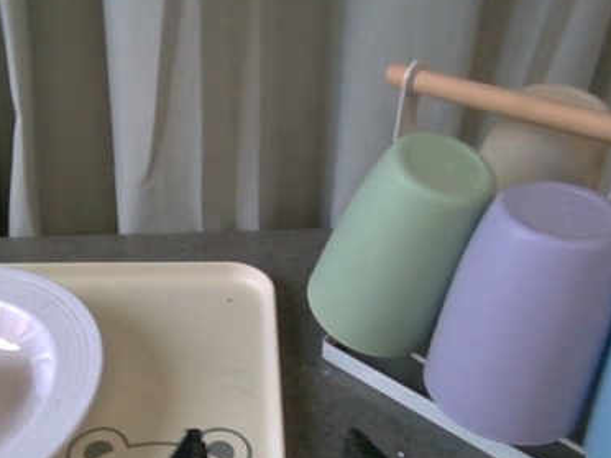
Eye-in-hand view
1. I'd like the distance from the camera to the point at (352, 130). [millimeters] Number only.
526
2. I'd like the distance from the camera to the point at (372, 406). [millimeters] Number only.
397
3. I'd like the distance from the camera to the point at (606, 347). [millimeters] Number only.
292
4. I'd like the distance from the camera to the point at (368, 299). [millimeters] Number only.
341
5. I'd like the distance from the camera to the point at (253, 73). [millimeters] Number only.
494
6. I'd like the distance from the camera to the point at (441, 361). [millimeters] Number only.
321
